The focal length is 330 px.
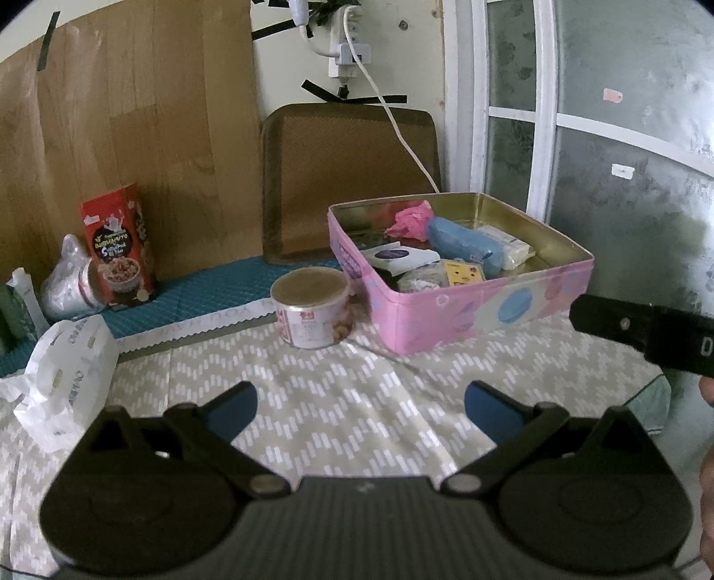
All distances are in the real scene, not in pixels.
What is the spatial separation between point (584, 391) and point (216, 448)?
1.091ft

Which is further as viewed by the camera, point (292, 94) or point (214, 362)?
point (292, 94)

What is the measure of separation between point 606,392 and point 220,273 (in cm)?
56.6

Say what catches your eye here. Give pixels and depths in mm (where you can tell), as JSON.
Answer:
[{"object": "red snack bag", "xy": [118, 250], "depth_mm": 391}, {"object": "brown tray", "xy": [348, 179], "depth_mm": 588}, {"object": "round tub", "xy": [313, 308], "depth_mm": 315}, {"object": "blue roll", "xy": [464, 243], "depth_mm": 450}, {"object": "crumpled pink cloth", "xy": [411, 221], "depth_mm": 533}, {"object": "white tissue pack", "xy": [67, 370]}]

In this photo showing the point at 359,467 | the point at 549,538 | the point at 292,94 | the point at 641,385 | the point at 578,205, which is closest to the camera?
the point at 549,538

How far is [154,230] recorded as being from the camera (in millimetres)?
497

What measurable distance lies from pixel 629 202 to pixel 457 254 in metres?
0.286

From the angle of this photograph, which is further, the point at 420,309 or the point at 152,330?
the point at 152,330

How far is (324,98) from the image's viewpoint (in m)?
0.518

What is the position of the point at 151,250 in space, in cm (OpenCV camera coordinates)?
(-38.6, -10.0, 51.0)

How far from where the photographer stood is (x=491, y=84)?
543 mm

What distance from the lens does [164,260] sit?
529 millimetres

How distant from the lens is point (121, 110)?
0.365m

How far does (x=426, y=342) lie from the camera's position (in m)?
0.328

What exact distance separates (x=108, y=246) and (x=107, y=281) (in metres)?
0.057

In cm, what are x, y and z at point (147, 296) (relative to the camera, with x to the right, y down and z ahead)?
(-34.0, -1.6, 44.5)

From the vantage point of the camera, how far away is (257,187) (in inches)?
21.59

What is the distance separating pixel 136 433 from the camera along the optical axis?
66 mm
